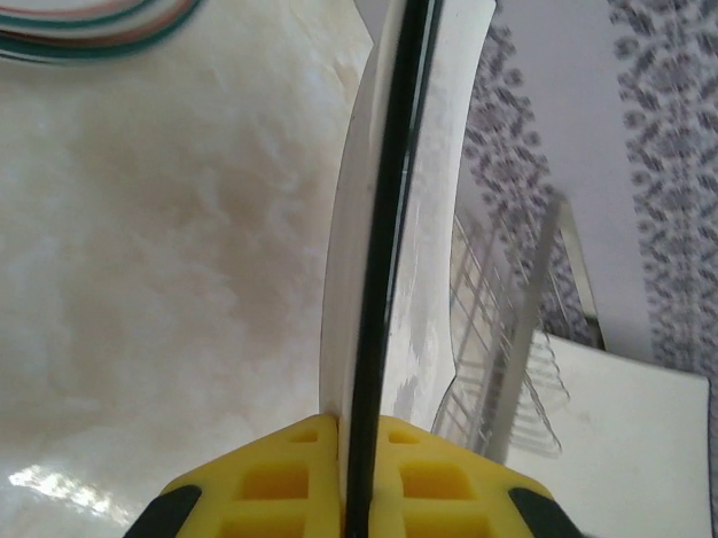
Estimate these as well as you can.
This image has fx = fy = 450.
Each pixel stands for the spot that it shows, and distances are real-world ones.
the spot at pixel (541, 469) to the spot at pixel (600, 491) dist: 5.7 centimetres.
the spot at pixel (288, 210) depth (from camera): 29.4 centimetres.
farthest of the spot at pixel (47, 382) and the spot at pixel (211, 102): The spot at pixel (211, 102).
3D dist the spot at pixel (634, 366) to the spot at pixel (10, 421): 57.5 centimetres.
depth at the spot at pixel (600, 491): 44.9 centimetres.
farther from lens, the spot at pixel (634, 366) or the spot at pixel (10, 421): The spot at pixel (634, 366).
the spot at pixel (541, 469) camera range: 46.5 centimetres.
